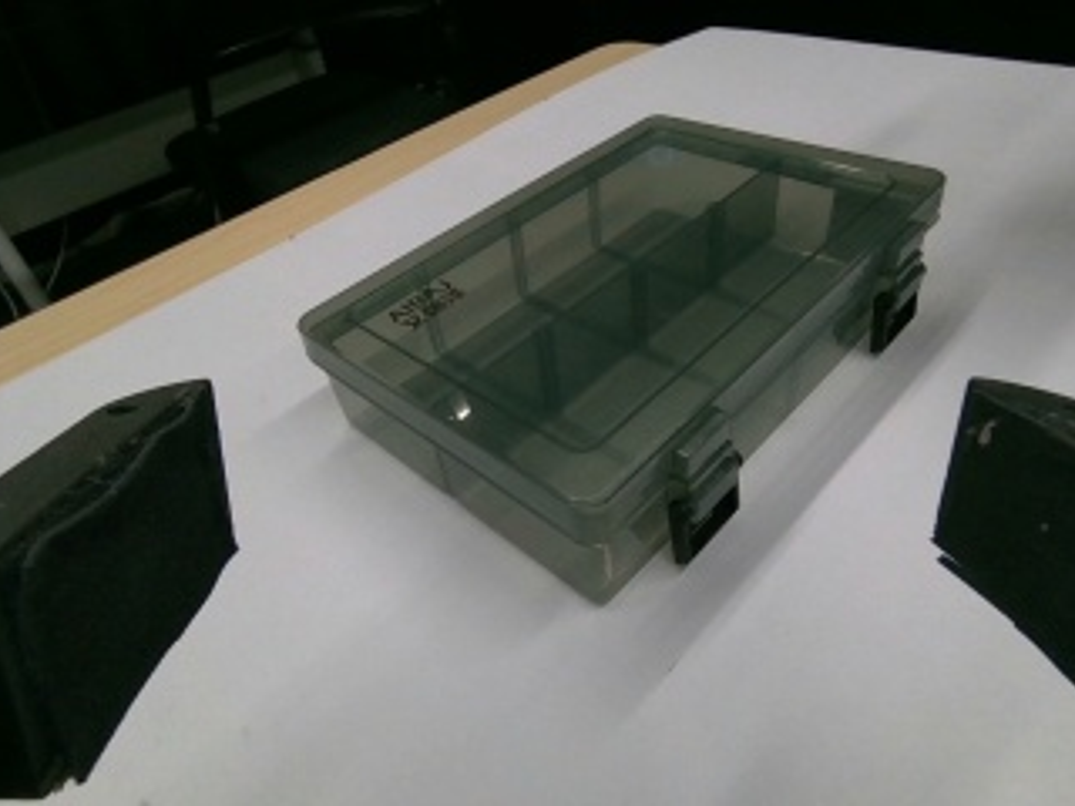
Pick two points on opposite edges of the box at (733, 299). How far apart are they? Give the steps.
Actual size ≈ 20.5 cm
Edges: (429, 475), (941, 180)
Apparent size = √((941 - 429)² + (475 - 180)²) = 591 px
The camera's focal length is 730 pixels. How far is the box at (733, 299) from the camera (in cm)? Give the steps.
Depth = focal length × actual size / apparent size = 730 × 20.5 / 591 = 25.3 cm
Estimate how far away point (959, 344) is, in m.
0.265
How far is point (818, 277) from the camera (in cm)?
22.5
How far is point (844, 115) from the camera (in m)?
0.423
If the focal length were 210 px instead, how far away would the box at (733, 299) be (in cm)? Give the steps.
Depth = focal length × actual size / apparent size = 210 × 20.5 / 591 = 7.3 cm
